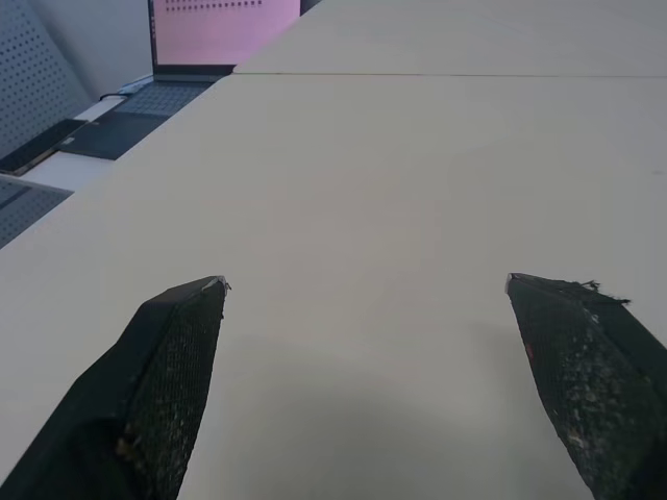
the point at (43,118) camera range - 102.4 cm
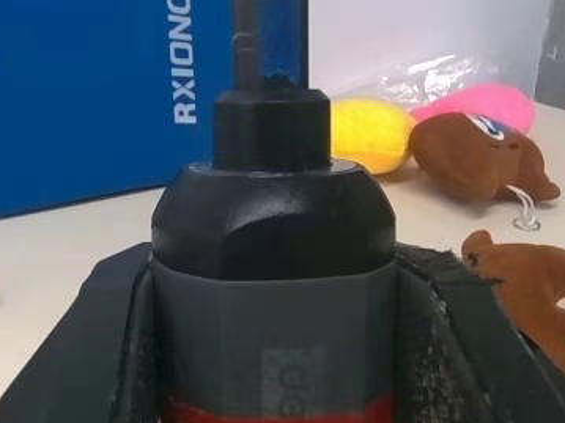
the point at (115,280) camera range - 8.3 cm
